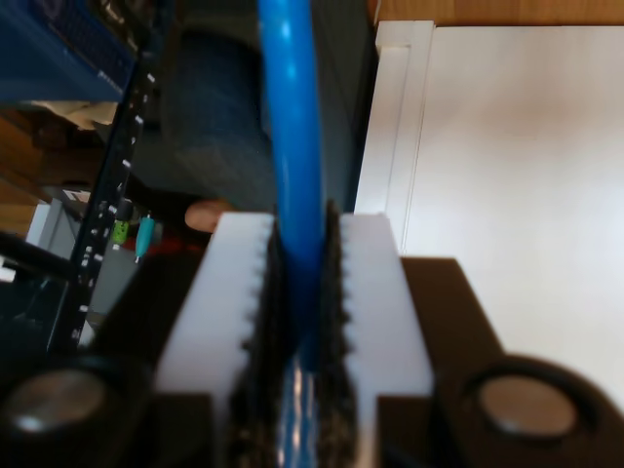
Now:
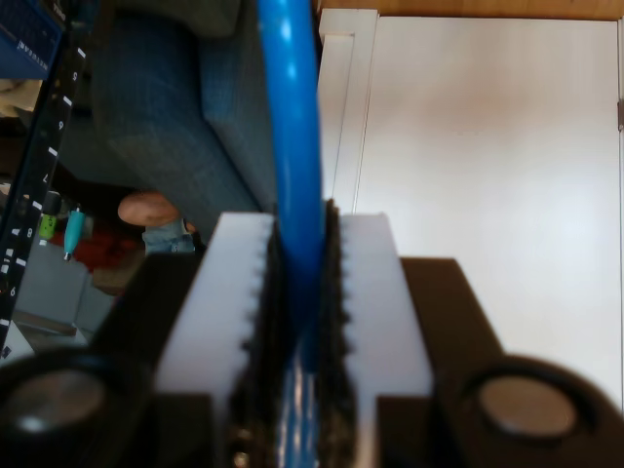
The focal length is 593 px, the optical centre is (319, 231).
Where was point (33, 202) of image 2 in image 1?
[109, 206]
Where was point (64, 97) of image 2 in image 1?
[136, 116]
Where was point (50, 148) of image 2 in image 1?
[124, 160]
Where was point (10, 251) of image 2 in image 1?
[89, 248]
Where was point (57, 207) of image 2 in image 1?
[129, 213]
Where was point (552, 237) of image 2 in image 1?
[610, 245]
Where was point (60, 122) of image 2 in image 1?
[133, 137]
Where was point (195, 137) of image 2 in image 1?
[253, 149]
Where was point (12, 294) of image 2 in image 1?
[89, 286]
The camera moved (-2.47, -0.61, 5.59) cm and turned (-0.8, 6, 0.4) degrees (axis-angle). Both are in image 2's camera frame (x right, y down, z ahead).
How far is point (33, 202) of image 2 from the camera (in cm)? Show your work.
In image 1: (109, 206)
Lens distortion: small
Corrected for the turn = (109, 206) rotated by (0.8, -6, -0.4) degrees = (36, 198)
Disparity in y = 198 - 202 = -4 px, too small to triangulate
Estimated depth ≈ 45.9 cm
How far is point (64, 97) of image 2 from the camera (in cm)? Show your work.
In image 1: (136, 116)
Lens distortion: small
Corrected for the turn = (136, 116) rotated by (0.8, -6, -0.4) degrees = (64, 104)
Disparity in y = 104 - 97 = 7 px, too small to triangulate
Estimated depth ≈ 47.6 cm
